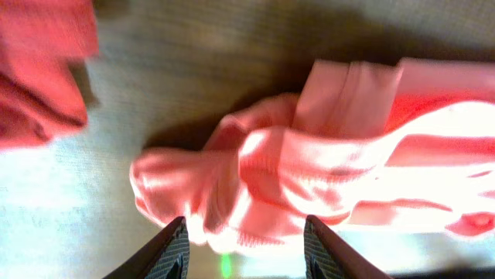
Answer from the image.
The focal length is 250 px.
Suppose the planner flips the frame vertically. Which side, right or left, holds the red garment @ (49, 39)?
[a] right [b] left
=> [b]
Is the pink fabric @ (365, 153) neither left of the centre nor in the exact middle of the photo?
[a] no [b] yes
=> [b]
